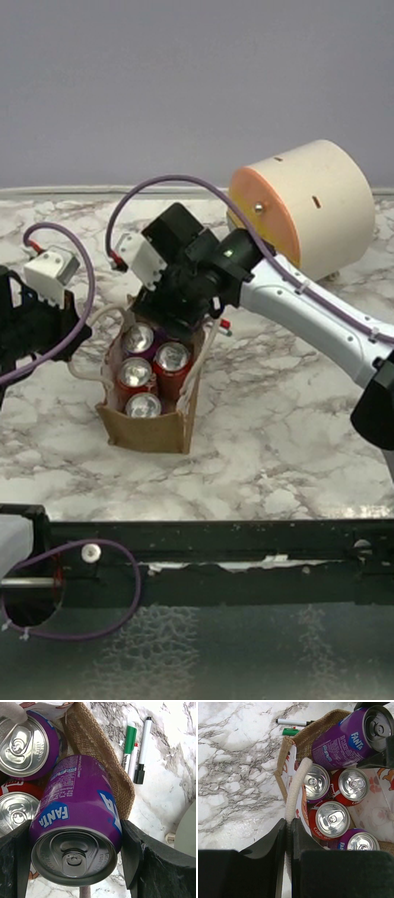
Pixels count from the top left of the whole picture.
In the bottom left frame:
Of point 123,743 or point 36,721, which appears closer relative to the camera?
point 36,721

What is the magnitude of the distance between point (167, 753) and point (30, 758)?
0.789 feet

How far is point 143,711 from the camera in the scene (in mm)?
288

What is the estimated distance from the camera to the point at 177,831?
33.9 centimetres

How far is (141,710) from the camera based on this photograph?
11.30 inches

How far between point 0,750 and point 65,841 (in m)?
0.103

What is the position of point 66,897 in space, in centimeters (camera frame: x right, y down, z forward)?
(-6.2, 19.3, 36.6)

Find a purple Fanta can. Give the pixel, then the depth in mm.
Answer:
[76, 808], 111 mm

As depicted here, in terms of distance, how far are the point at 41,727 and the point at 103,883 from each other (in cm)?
32.2

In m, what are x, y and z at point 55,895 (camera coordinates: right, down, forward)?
(-0.084, 0.187, 0.358)

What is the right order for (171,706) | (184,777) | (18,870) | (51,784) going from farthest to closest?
(184,777)
(171,706)
(51,784)
(18,870)

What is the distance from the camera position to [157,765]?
12.71 inches

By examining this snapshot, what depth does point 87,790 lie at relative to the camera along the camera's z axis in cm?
12.7

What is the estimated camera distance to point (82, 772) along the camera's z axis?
0.150 m

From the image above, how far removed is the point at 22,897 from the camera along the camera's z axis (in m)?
0.106

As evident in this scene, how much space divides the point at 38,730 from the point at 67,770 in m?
0.043

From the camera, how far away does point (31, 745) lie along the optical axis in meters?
0.158

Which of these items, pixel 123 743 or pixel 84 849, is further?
pixel 123 743
